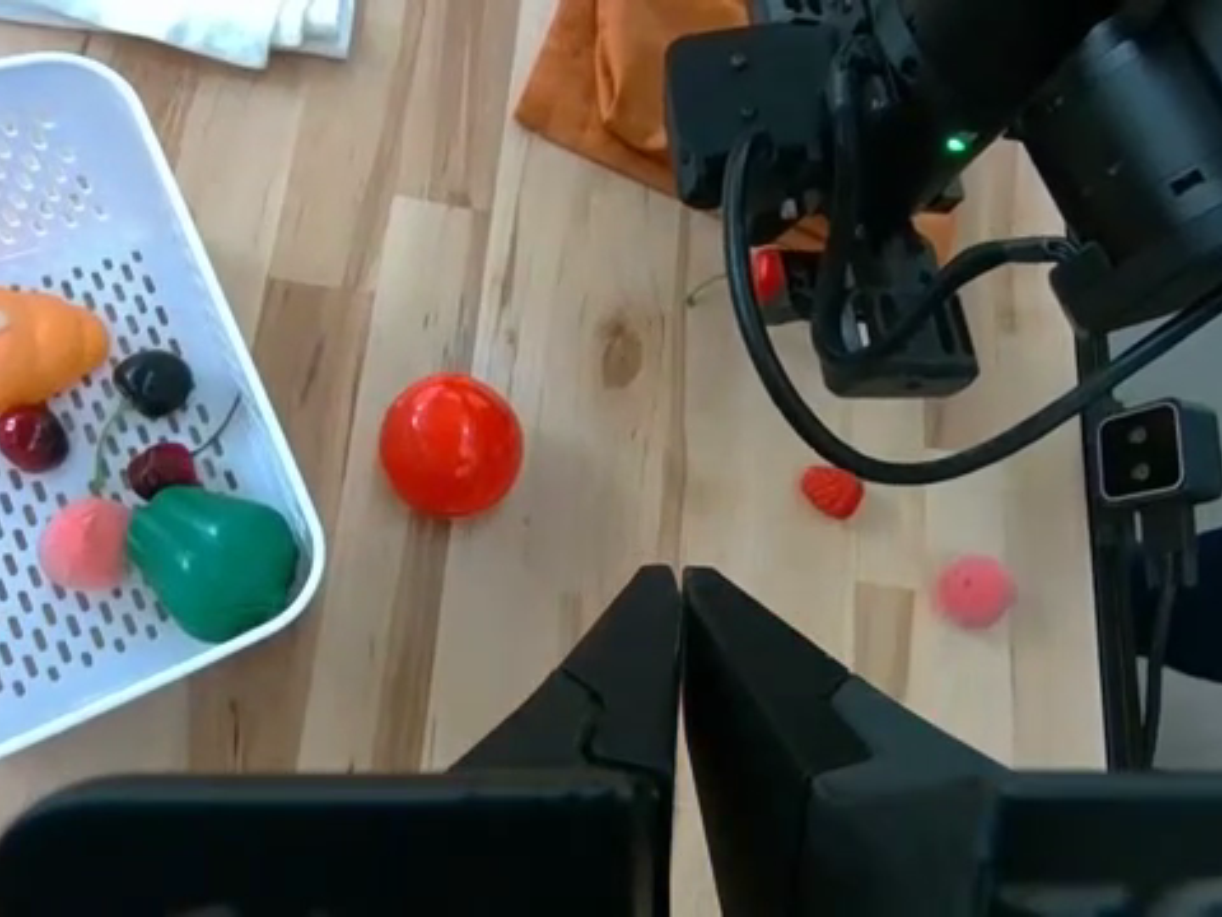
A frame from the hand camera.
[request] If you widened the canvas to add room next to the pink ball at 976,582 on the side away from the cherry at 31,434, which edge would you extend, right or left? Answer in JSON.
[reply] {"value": "right"}
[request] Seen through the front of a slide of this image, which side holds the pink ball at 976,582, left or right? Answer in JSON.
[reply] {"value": "right"}
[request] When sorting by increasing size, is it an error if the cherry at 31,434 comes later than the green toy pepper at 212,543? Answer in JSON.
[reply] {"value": "yes"}
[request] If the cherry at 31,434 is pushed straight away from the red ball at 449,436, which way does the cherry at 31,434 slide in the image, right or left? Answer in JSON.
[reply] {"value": "left"}
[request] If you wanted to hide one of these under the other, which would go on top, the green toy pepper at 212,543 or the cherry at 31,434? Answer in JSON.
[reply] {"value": "the green toy pepper"}
